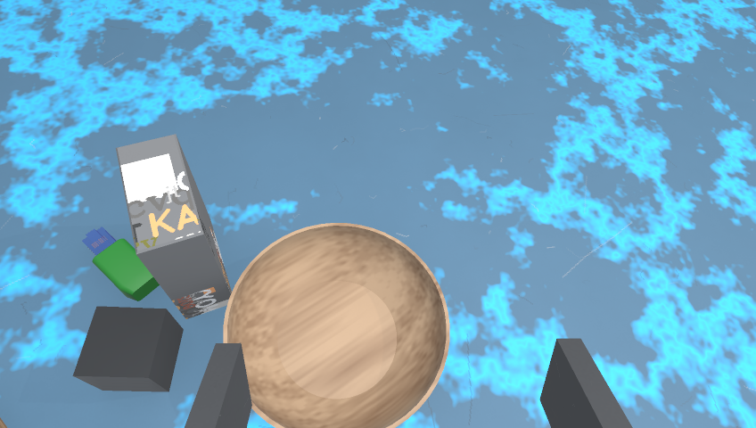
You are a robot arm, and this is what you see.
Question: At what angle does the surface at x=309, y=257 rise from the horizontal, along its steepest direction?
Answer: roughly 46 deg

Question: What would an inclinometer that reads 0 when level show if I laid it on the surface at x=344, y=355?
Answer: roughly 0 deg

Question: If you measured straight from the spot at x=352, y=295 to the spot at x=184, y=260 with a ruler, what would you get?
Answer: roughly 4 inches

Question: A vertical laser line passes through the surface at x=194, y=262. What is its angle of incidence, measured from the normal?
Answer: roughly 90 deg

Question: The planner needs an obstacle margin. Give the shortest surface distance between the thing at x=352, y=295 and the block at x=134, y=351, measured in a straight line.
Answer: roughly 1 inch

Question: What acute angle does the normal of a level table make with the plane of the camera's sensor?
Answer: roughly 58 deg

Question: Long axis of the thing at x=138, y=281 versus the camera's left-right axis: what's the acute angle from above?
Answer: roughly 40 deg

